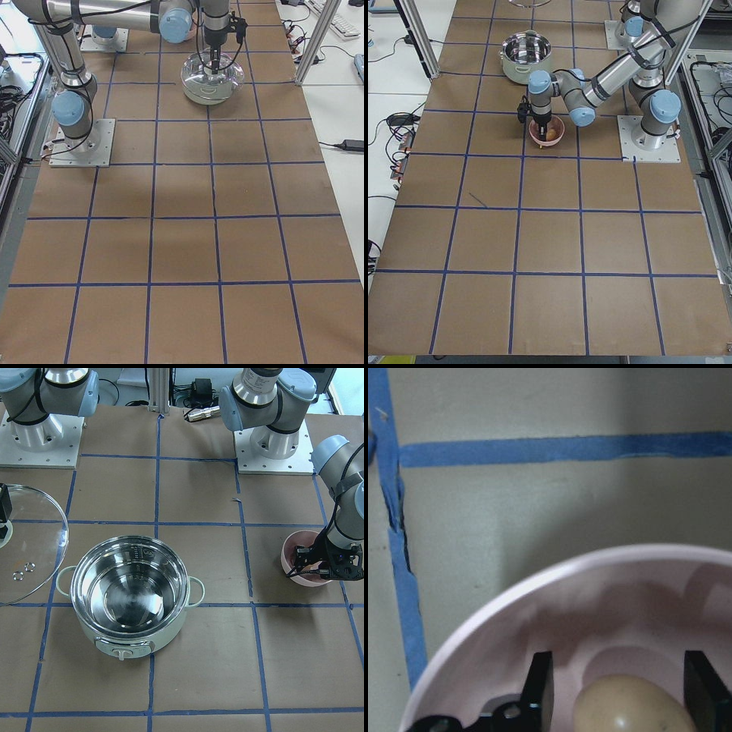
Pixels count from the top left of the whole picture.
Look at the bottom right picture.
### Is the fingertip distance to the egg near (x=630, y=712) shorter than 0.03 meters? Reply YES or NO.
YES

